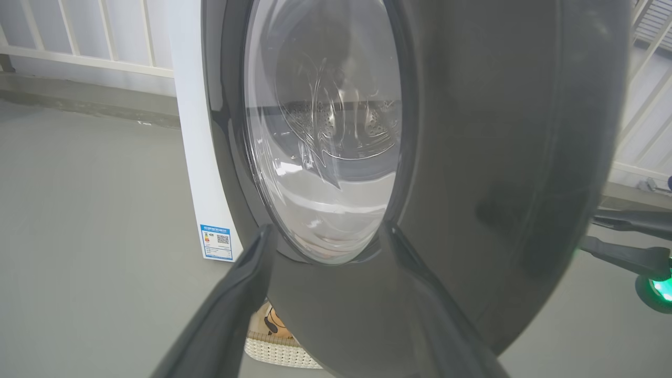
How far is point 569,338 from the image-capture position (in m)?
0.636

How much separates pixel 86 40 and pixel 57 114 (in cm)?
35.8

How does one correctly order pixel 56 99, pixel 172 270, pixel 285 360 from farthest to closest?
pixel 56 99 → pixel 172 270 → pixel 285 360

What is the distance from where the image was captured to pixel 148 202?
777 millimetres

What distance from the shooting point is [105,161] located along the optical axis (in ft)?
2.959

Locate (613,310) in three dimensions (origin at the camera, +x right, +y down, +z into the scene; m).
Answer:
(0.845, 0.390, 0.737)

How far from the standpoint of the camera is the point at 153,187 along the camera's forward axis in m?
0.837

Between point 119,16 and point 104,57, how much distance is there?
8.46 inches

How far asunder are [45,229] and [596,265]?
5.691ft

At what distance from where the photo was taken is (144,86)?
4.219ft

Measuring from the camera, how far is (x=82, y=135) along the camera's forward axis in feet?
3.313

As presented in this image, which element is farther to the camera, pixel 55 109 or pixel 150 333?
pixel 55 109

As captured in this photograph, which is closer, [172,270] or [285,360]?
[285,360]

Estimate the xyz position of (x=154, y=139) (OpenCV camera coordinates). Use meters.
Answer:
(-0.767, -0.182, 1.077)

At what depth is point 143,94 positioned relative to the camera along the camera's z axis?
128.1 centimetres

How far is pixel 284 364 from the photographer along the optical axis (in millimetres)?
462

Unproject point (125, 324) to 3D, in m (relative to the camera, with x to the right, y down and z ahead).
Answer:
(-0.413, 0.280, 0.490)

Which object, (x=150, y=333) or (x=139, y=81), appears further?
(x=139, y=81)

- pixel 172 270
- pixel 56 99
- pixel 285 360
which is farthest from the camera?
pixel 56 99

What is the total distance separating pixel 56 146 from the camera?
0.916 m

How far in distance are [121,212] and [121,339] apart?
0.390 metres

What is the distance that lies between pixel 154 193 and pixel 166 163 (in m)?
0.197

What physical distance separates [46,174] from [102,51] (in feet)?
2.194
